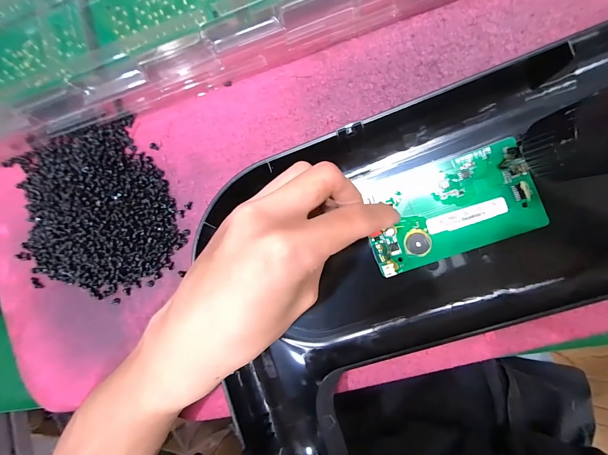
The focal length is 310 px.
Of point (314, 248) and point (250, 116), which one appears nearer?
point (314, 248)

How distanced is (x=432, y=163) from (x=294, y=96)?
111 mm

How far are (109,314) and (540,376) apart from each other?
437 mm

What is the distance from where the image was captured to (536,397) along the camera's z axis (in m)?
0.328

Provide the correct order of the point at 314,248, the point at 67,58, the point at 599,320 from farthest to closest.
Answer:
the point at 67,58 > the point at 599,320 > the point at 314,248

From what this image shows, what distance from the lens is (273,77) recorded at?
9.05 inches

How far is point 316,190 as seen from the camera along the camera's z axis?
0.153 m

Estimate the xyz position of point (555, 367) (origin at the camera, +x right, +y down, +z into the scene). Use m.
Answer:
(0.279, 0.156, 0.338)

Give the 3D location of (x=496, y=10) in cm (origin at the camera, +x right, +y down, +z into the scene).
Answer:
(13.0, -14.6, 20.6)

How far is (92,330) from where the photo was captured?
0.251m

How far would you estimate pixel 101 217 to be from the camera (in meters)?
0.231

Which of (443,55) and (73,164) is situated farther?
(73,164)

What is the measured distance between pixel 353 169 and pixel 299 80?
7.9 centimetres

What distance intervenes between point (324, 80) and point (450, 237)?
142mm

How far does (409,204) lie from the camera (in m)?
0.205

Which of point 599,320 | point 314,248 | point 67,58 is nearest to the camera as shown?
point 314,248

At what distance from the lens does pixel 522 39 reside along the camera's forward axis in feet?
0.665

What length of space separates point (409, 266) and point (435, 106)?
11.0cm

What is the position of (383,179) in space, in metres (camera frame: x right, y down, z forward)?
(0.055, -0.033, 0.211)

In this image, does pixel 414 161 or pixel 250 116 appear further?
pixel 250 116

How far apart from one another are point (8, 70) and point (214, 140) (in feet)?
0.543

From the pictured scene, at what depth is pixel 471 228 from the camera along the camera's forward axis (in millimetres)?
198

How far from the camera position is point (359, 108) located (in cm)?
22.0
